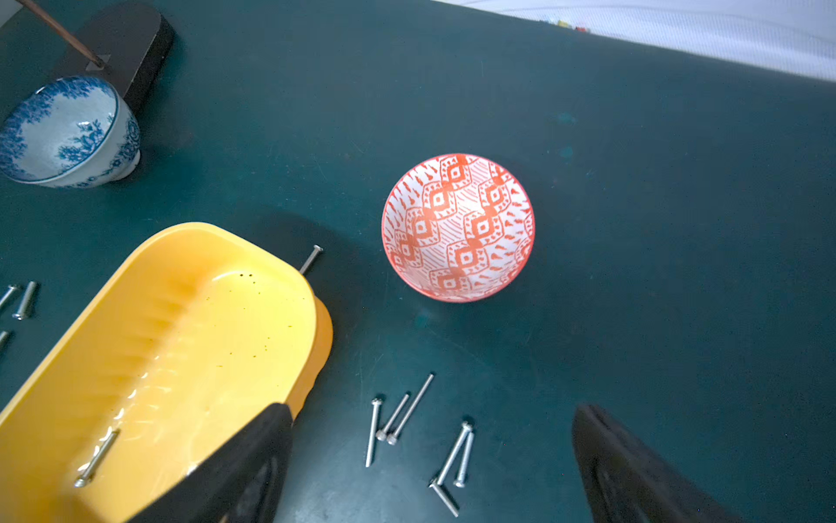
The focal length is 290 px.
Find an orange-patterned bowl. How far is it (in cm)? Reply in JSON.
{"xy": [457, 211], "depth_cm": 27.6}
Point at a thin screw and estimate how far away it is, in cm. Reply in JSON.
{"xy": [393, 436], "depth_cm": 22.8}
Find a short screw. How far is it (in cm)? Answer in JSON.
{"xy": [375, 402], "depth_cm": 23.7}
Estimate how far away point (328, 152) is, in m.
0.33
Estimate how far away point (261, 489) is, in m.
0.08
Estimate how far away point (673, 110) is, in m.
0.33
